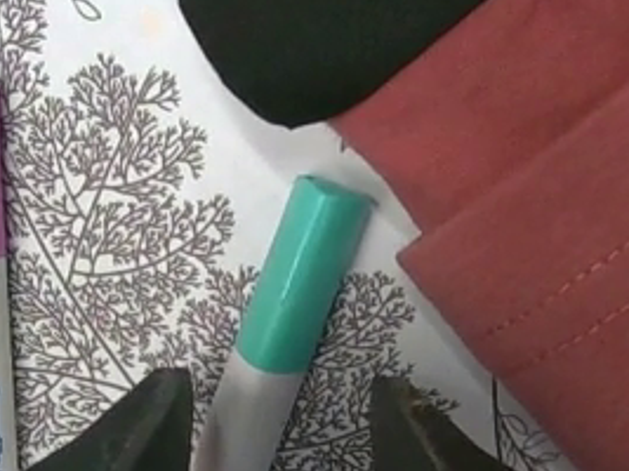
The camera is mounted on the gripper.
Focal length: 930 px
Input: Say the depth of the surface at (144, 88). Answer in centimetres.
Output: about 15.4 centimetres
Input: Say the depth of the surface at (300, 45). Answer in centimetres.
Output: about 12.2 centimetres
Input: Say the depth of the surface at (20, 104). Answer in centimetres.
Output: about 15.8 centimetres
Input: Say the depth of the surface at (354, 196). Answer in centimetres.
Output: about 14.5 centimetres
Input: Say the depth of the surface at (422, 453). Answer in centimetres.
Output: about 10.6 centimetres
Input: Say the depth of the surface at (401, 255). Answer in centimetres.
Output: about 13.2 centimetres
